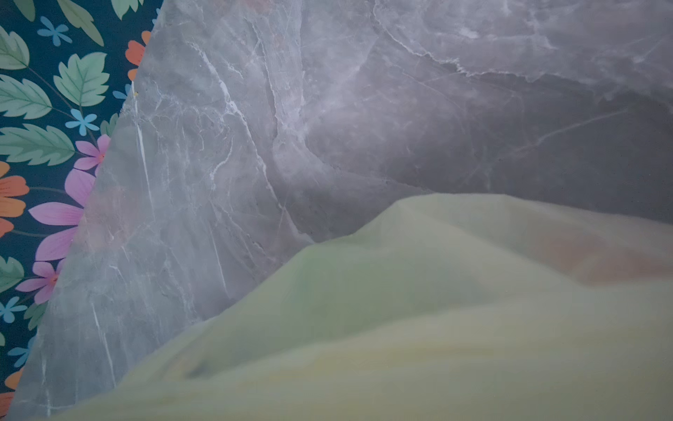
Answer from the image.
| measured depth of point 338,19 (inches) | 8.2 |
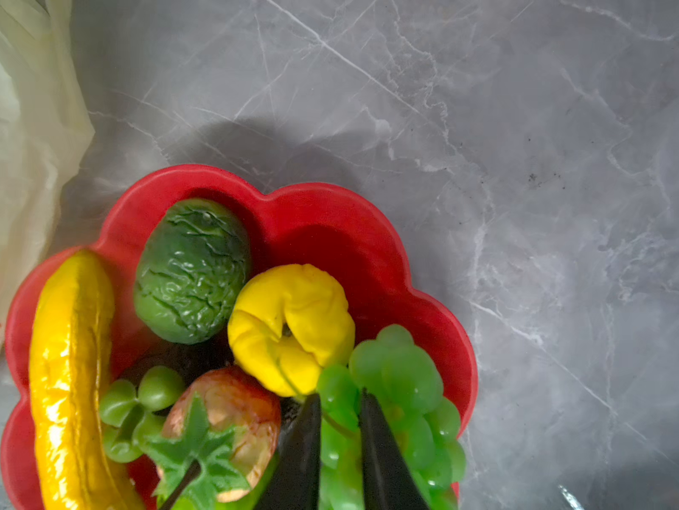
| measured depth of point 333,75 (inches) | 7.2 |
